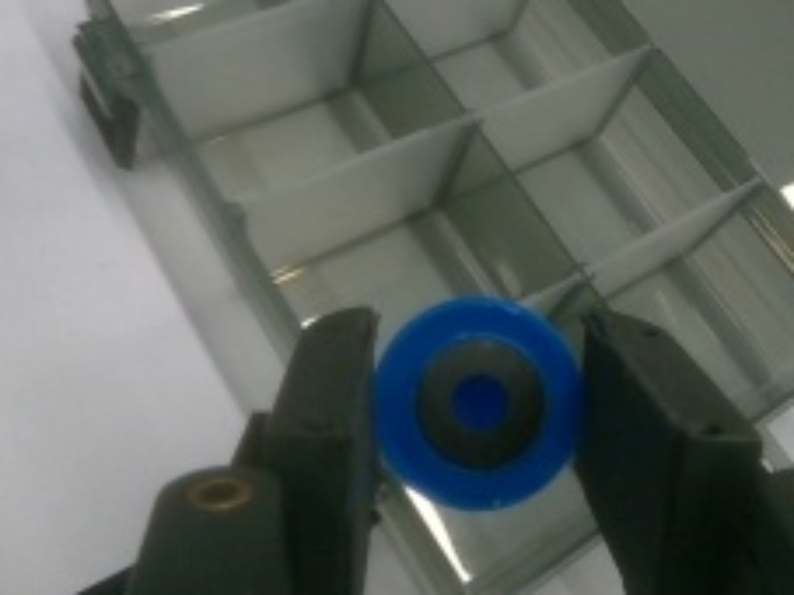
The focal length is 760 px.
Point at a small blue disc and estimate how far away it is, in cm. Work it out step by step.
Pixel: (477, 369)
Edge pixels: (477, 299), (477, 509)
Apparent size = 509 − 299 = 210 px
Real size ≈ 2.5 cm
Depth = focal length × real size ÷ apparent size = 760 × 2.5 ÷ 210 = 9.0 cm
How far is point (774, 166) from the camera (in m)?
0.260
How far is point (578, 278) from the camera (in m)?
0.175
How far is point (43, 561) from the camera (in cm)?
16.6
